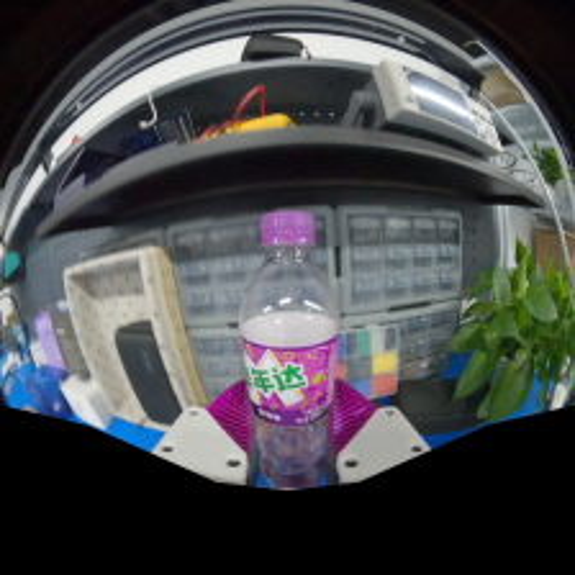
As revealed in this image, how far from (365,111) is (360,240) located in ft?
0.68

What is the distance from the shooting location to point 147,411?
0.32 m

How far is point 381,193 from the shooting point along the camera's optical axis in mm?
488

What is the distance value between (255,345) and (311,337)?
0.03 metres

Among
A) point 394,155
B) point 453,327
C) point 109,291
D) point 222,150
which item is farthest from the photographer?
point 453,327

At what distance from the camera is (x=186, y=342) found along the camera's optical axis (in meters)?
0.36

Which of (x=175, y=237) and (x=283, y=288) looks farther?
(x=175, y=237)

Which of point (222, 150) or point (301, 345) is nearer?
point (301, 345)

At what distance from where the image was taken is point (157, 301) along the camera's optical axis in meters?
0.28

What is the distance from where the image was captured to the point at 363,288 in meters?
0.37

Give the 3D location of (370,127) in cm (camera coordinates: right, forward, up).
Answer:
(10.7, 22.0, 20.7)

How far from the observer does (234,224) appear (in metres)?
0.34

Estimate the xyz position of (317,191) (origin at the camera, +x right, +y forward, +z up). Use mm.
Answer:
(67, 487, 222)

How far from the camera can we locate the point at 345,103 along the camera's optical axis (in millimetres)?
385

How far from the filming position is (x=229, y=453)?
0.211ft

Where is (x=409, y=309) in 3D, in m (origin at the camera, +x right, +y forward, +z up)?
(0.230, 0.382, -0.043)

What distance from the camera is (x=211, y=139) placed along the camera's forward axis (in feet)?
0.60

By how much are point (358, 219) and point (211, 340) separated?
12.87 inches

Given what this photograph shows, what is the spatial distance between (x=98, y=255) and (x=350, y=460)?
0.51 metres

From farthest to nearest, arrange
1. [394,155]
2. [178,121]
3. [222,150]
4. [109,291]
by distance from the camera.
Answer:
[109,291]
[178,121]
[394,155]
[222,150]

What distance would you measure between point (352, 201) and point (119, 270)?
52.6 cm

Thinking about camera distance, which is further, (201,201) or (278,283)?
(201,201)

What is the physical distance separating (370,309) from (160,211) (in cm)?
53.8
